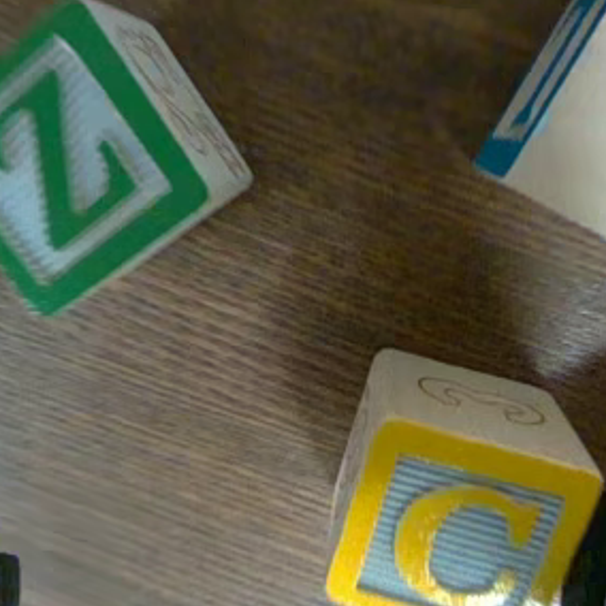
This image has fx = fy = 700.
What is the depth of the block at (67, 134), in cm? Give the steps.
Physical span ≈ 3.0 cm
Opposite edges: (8, 54), (153, 252)
Apparent span = sqrt((153 - 8)^2 + (252 - 54)^2) = 245 px
Depth = focal length * physical span / apparent span = 700 * 3.0 / 245 = 8.6 cm
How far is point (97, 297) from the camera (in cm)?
12.5
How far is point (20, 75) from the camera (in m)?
0.086
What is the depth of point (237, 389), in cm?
12.5
